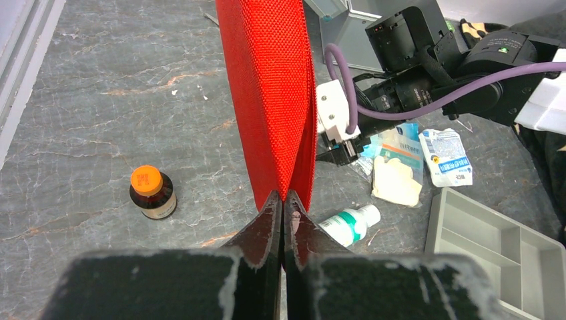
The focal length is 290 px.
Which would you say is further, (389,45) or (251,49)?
(389,45)

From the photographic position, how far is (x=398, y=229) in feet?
1.472

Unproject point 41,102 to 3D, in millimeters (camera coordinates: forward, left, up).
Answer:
(391, 337, 81)

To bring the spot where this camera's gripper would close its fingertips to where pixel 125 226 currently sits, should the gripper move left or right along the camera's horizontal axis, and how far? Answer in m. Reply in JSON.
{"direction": "left", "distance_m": 0.200}

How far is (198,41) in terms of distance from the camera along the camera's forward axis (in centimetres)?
49.8

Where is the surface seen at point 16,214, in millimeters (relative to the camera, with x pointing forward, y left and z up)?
(333, 316, -62)

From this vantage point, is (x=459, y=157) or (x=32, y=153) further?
(x=459, y=157)

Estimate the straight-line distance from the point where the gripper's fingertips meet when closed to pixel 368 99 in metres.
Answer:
0.227

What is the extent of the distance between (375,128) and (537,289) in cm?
41.3

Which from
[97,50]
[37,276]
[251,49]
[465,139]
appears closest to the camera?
[251,49]

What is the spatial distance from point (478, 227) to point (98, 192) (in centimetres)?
58.3

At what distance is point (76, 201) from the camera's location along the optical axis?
13.90 inches

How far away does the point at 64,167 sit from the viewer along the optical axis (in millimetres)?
365

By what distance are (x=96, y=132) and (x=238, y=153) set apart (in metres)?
0.196

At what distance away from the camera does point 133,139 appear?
40.2 cm

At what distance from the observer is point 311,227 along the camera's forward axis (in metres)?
0.094

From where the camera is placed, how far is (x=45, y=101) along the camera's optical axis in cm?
39.3

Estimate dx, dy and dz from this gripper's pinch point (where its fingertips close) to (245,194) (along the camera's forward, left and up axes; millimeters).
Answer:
(261, 58, -29)

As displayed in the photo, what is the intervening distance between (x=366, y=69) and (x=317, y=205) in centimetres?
30.6

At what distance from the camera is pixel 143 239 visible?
35.5 cm

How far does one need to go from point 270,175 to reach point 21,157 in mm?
392

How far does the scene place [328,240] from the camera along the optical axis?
85 millimetres

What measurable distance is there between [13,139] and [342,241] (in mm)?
441

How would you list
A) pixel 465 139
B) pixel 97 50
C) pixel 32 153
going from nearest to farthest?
pixel 32 153 < pixel 97 50 < pixel 465 139

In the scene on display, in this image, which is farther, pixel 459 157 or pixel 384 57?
pixel 459 157

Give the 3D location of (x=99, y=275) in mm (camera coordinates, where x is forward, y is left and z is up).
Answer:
(32, 21, -13)

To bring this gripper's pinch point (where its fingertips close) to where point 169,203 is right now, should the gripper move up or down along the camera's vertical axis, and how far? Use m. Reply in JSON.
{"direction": "down", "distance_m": 0.031}
